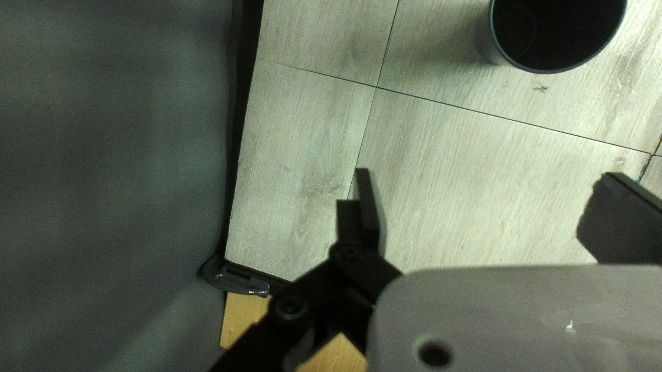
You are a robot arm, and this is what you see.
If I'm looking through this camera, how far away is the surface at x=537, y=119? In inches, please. 16.3in
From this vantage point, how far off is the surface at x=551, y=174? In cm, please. 42.5cm
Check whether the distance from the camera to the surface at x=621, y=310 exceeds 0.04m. yep
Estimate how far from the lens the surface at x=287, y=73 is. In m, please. 0.462m
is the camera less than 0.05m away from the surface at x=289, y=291 nope
